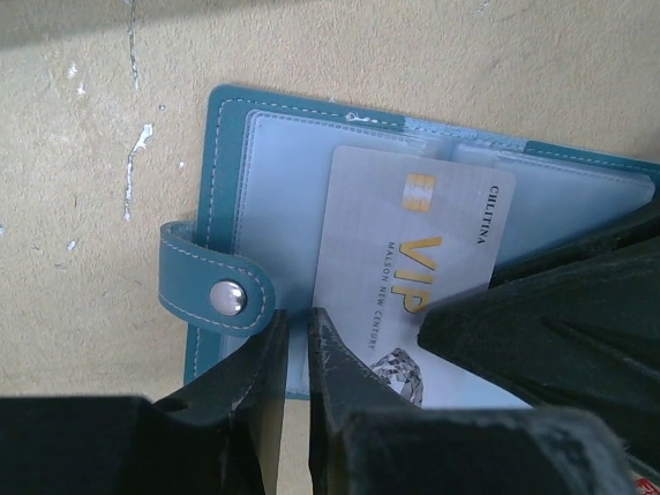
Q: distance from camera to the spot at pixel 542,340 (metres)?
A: I'd estimate 0.122 metres.
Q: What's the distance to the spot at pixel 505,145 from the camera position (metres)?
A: Estimated at 0.145 metres.
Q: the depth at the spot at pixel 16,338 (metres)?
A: About 0.144 metres from the camera.
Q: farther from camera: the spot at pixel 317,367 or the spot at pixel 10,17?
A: The spot at pixel 10,17 is the farther one.
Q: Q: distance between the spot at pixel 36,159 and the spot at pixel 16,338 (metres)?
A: Looks like 0.060 metres.
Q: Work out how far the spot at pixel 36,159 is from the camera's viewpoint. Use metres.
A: The camera is 0.128 metres from the spot at pixel 36,159.
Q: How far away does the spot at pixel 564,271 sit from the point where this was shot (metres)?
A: Its depth is about 0.116 metres.
